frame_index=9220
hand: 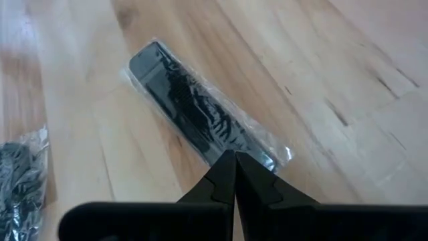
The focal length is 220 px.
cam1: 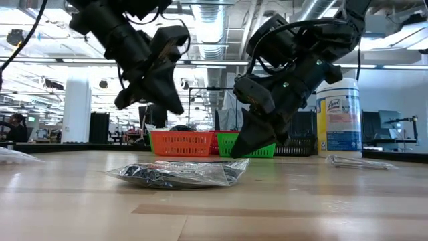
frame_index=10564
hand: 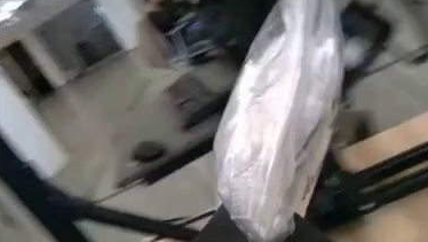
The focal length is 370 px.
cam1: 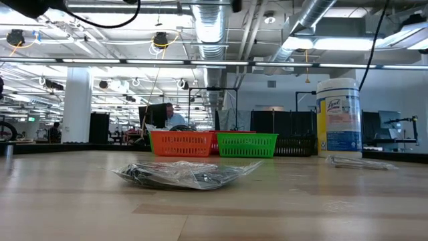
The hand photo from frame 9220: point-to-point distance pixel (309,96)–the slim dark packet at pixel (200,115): 64 millimeters
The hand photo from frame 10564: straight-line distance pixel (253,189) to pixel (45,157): 4494 millimeters
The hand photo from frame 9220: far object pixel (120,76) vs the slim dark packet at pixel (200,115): Pixel (120,76)
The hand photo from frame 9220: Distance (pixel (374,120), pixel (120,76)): 164 millimeters
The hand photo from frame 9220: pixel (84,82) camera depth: 176 millimeters
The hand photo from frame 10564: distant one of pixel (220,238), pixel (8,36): Pixel (8,36)
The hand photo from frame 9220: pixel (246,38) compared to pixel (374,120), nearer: Pixel (374,120)
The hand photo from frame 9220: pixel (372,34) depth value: 117 millimeters
